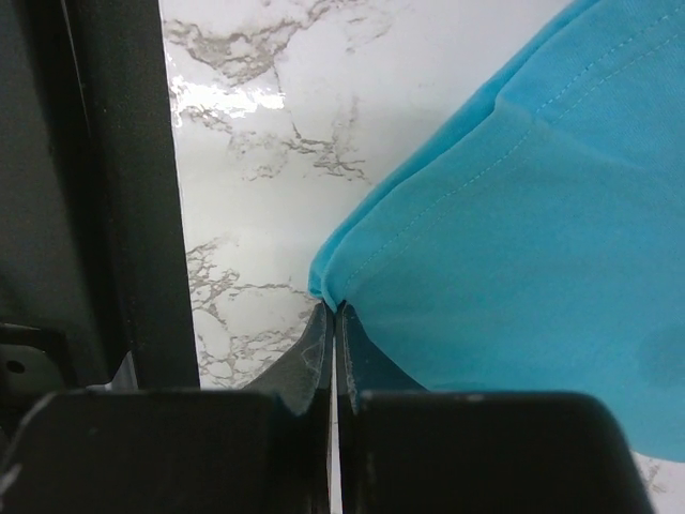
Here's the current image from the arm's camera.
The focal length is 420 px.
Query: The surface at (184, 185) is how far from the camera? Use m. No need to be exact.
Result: ~0.13 m
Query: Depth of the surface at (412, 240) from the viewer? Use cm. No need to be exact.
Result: ~14 cm
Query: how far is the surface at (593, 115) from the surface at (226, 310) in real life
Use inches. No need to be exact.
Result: ~5 in
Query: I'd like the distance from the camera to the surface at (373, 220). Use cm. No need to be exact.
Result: ~13 cm
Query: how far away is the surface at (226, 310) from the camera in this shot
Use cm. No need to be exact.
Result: ~15 cm
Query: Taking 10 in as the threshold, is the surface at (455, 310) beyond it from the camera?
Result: nope
